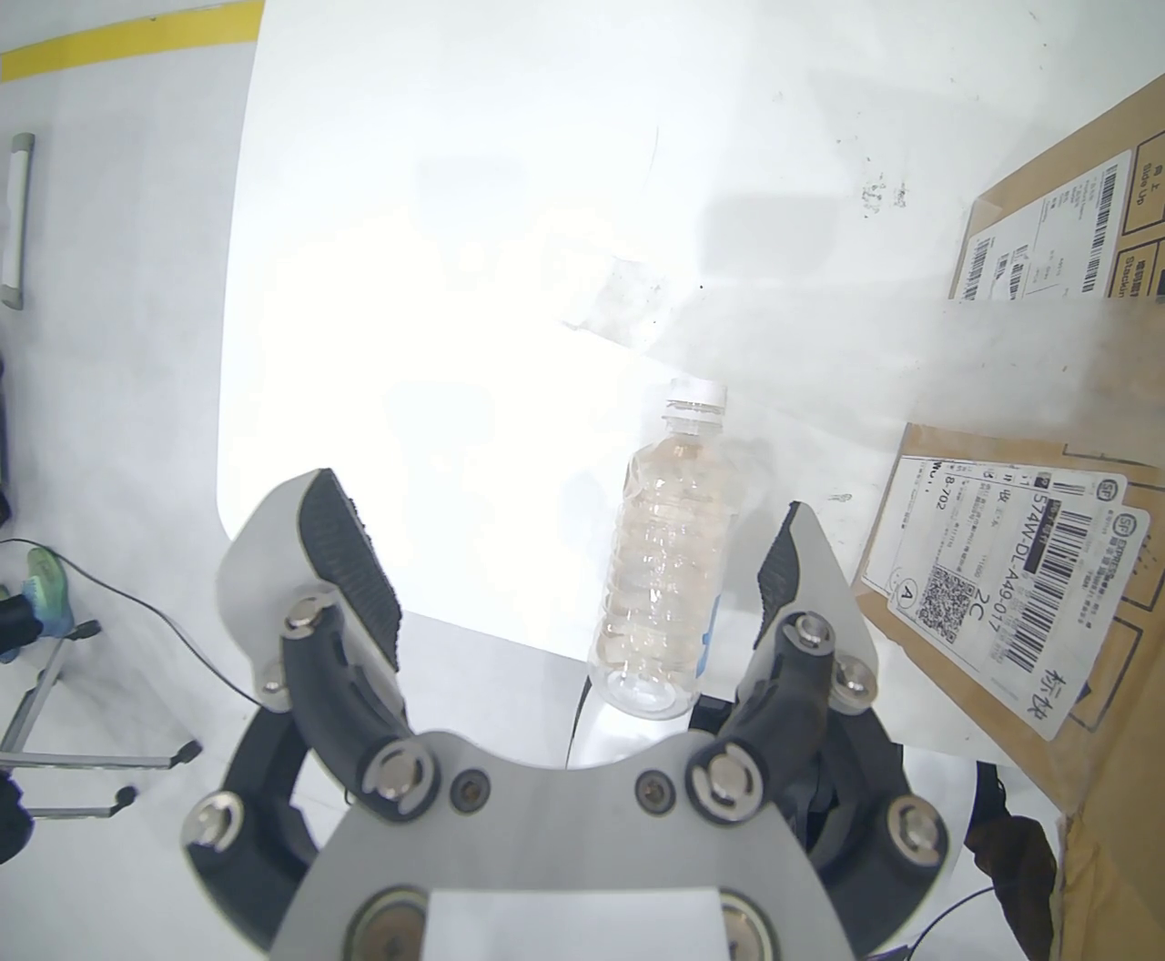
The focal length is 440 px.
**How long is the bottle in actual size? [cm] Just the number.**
17.9

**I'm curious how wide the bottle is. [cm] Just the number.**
6.0

